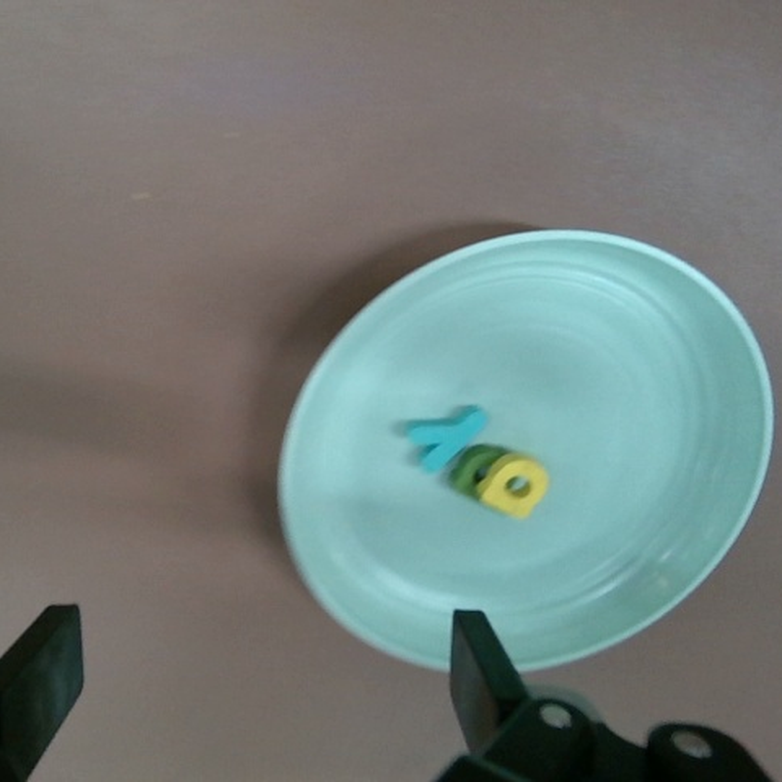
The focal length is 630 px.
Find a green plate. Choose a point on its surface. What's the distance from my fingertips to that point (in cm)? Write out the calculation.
Where the fingertips would meet: at (272, 623), depth ≈ 16.4 cm
Green plate: at (530, 447), depth ≈ 27.3 cm
Ahead = object depth − fingertip depth = 27.3 − 16.4 = 10.9 cm
Right of the fingertips ≈ 10.5 cm
Down from the fingertips ≈ -3.6 cm
Straight-line distance = √(ahead² + right² + down²) = √(10.9² + 10.5² + (-3.6)²) = 15.6 cm
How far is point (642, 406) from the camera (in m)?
0.267
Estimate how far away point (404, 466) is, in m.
0.272
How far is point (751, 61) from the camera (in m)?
0.226
